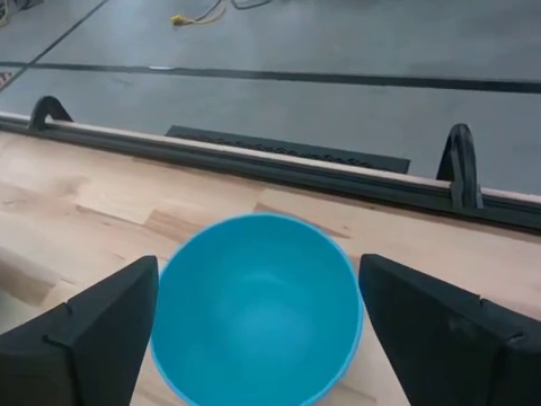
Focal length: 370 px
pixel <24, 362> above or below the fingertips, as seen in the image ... below
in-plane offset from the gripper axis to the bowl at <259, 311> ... right by 1.8 centimeters; down by 13.7 centimeters
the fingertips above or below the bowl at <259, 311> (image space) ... above
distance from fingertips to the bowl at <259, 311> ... 21.3 centimeters
